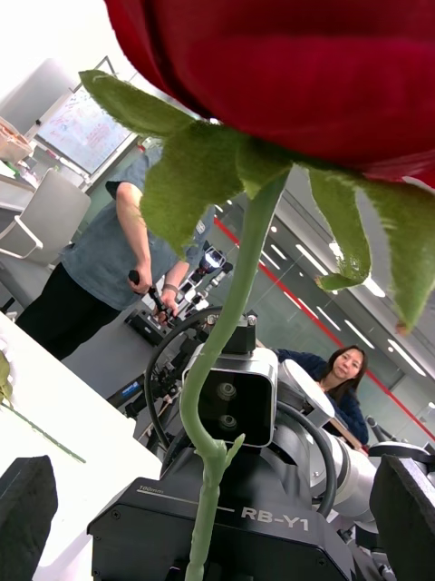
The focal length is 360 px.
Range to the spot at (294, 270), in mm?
5646 mm.
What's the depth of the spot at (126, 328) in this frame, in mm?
4307 mm.
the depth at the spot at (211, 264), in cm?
473.5 cm.
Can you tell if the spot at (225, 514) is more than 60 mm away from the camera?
Yep.
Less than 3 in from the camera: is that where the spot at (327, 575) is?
Nope.
